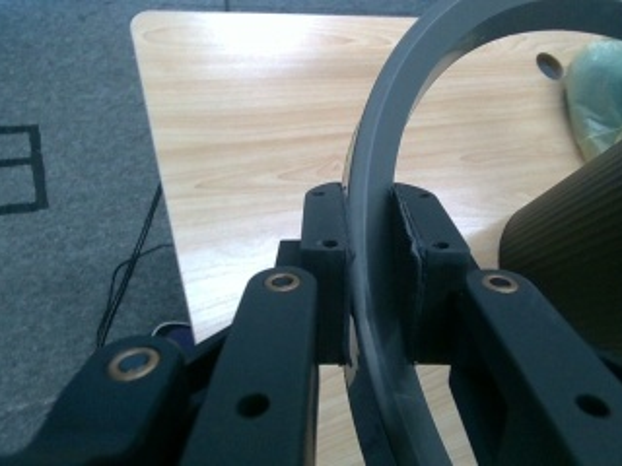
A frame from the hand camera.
Q: Estimate the distance between the camera and pixel column 300, row 115.
1. 96.0 centimeters
2. 65.1 centimeters
3. 141.5 centimeters
4. 44.1 centimeters
A: 4
Q: is pixel column 368, row 404 more distant from the lens than pixel column 70, row 24
1. Yes
2. No
A: 2
Q: how far away is pixel column 70, row 24 from pixel column 300, row 115
1. 101.3 centimeters
2. 221.0 centimeters
3. 46.4 centimeters
4. 482.3 centimeters
A: 1
Q: Let me check the distance from pixel column 376, row 299 to pixel column 67, row 208.
1. 103.6 centimeters
2. 50.1 centimeters
A: 1
Q: I'd like the distance from the camera to pixel column 376, row 299.
1. 4.6 centimeters
2. 9.0 centimeters
A: 2
Q: Taking depth into account, what's the distance between pixel column 391, row 191 and pixel column 335, row 92?
1. 39.0 centimeters
2. 19.2 centimeters
A: 1
Q: How far away from the viewer does pixel column 391, row 191 sit?
1. 10.3 centimeters
2. 28.2 centimeters
3. 17.0 centimeters
4. 46.6 centimeters
A: 1
Q: which of pixel column 67, row 208 and pixel column 335, row 92 does the camera see from farther away
1. pixel column 67, row 208
2. pixel column 335, row 92
A: 1
